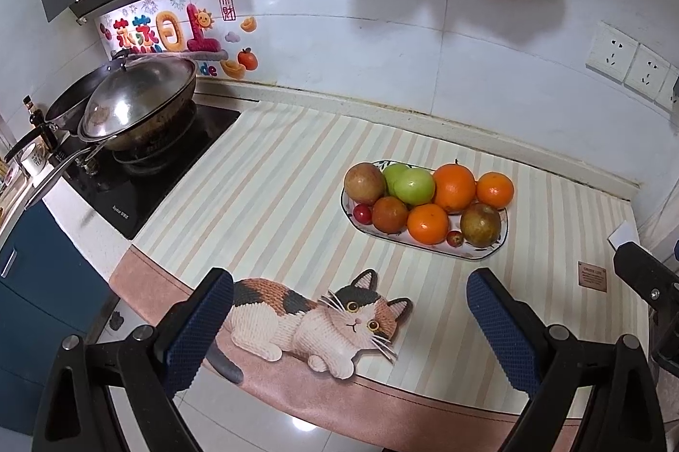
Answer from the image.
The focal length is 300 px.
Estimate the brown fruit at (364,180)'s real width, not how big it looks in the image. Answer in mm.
Approximately 60 millimetres
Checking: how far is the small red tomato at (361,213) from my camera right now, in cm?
Approximately 43.6 centimetres
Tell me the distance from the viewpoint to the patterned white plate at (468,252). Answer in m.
Approximately 0.408 metres
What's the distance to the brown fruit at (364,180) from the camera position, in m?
Approximately 0.433 metres
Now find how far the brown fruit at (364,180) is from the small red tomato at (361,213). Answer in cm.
Approximately 4.9 centimetres
